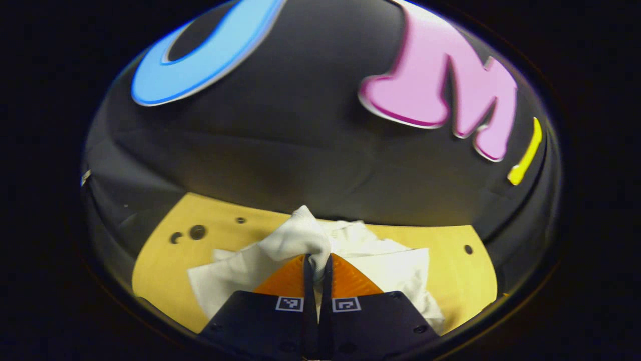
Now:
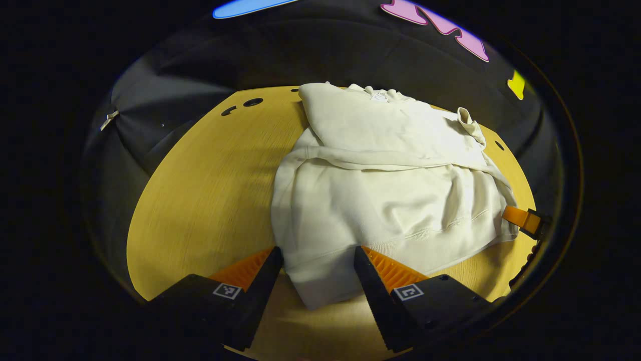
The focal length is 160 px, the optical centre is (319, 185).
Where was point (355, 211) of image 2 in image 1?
out of view
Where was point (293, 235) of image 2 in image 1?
out of view
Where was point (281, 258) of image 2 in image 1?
out of view
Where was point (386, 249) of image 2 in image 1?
out of view
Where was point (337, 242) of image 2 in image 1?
out of view
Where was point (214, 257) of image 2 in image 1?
out of view
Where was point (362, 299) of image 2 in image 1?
out of view
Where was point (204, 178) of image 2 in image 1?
out of view
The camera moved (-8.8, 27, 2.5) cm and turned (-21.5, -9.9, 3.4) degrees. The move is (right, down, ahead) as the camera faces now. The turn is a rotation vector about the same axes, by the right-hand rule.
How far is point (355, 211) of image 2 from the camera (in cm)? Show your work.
In image 1: out of view, so can't triangulate
Estimated depth ≈ 16.8 cm
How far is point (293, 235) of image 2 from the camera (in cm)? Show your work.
In image 1: out of view, so can't triangulate
Estimated depth ≈ 15.4 cm
